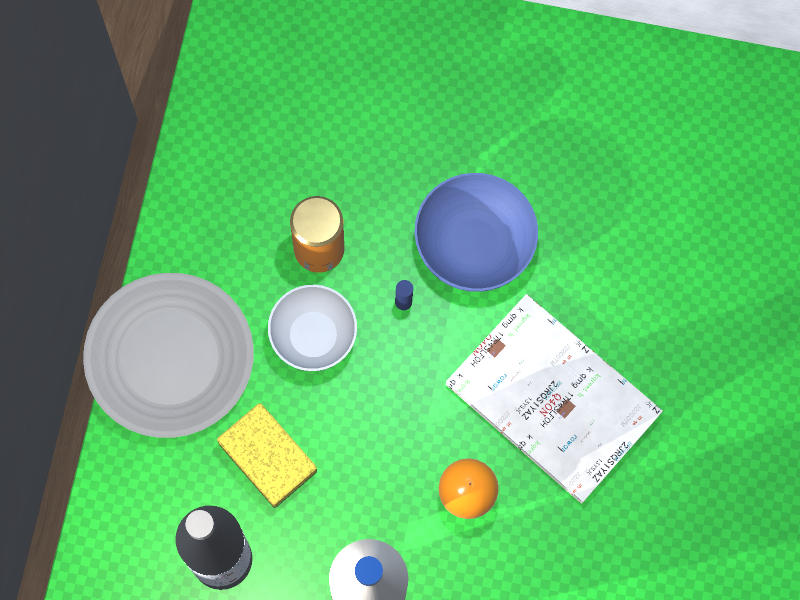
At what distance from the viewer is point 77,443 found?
3.051m

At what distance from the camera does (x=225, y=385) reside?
2232 mm

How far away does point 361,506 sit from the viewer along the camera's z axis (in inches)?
86.85

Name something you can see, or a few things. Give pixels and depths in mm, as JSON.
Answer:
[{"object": "bowl", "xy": [476, 232], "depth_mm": 2301}, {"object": "plate", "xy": [168, 355], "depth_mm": 2250}]

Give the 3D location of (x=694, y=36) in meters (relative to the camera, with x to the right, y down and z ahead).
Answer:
(0.399, -0.357, 2.385)

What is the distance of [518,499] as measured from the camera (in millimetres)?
2212

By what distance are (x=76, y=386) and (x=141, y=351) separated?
0.865 meters

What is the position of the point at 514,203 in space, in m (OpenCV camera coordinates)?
(0.149, -0.126, 2.288)

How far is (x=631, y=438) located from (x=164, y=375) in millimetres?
598

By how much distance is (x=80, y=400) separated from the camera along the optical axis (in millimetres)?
3071

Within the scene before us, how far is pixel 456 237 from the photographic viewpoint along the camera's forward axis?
2.299 metres

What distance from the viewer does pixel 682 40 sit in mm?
2384

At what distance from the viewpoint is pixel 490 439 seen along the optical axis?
2232 millimetres

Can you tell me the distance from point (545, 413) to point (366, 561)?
43.3 cm

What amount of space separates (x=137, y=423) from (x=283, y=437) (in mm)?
186
